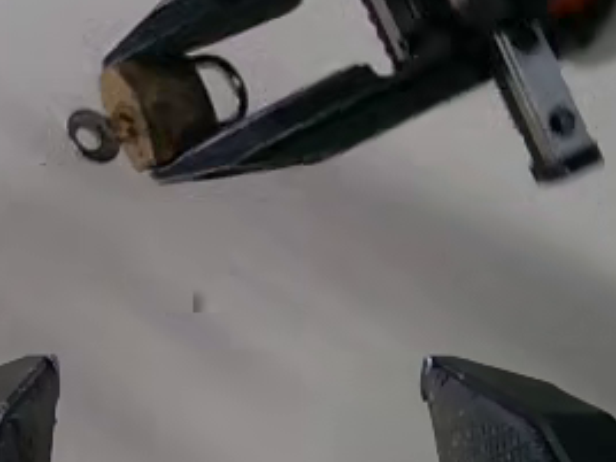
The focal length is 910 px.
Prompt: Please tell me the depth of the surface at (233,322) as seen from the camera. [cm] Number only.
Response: 23.8

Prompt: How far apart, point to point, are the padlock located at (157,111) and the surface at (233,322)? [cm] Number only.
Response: 6.4

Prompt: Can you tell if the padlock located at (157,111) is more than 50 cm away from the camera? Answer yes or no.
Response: no

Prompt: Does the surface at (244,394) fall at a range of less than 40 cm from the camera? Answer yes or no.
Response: yes

